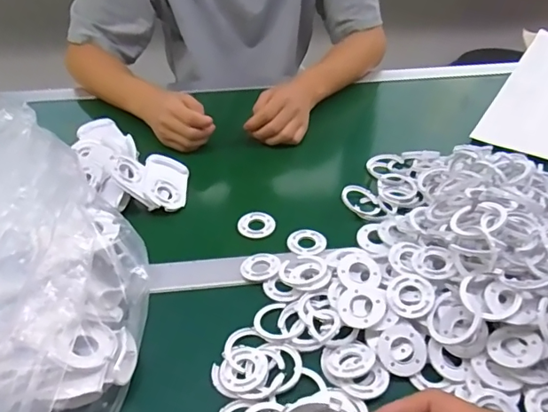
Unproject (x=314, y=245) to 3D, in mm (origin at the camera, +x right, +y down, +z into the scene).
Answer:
(47, 46, 580)

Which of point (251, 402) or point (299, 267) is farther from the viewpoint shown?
point (299, 267)

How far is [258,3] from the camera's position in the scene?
88.7 cm

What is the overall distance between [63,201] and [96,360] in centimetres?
14.1

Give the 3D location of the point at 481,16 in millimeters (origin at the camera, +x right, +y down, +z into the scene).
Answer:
(910, -828, 2187)

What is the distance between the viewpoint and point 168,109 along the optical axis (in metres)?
0.718

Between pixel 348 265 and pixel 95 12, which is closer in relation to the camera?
pixel 348 265

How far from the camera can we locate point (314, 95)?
0.788 metres

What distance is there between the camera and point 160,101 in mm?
732

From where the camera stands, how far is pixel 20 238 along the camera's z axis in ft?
1.398

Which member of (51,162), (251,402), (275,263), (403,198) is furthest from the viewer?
(403,198)

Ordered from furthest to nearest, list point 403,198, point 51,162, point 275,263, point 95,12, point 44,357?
1. point 95,12
2. point 403,198
3. point 275,263
4. point 51,162
5. point 44,357

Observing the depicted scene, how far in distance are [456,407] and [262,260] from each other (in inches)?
11.29

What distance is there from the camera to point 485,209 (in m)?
0.488

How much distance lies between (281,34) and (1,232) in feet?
2.092

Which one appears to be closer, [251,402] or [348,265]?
[251,402]

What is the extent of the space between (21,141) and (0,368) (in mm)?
229

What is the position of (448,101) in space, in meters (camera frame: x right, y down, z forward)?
(0.296, -0.177, 0.848)

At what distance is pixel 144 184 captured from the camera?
62.9 centimetres

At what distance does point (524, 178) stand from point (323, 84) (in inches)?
14.10

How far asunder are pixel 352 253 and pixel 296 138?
0.858 feet

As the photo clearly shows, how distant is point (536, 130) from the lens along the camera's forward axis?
2.734ft

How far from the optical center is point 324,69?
0.783m
